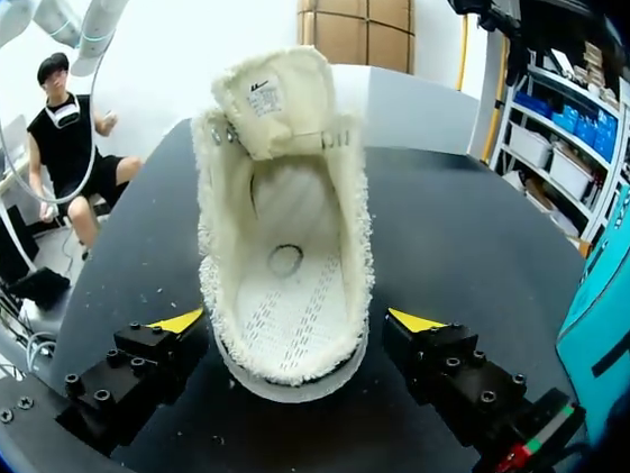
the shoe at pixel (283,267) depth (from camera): 0.150m
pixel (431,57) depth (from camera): 1.258m
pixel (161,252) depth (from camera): 0.165m
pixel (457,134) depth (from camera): 0.405m
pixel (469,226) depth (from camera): 0.222m
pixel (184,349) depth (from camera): 0.078m
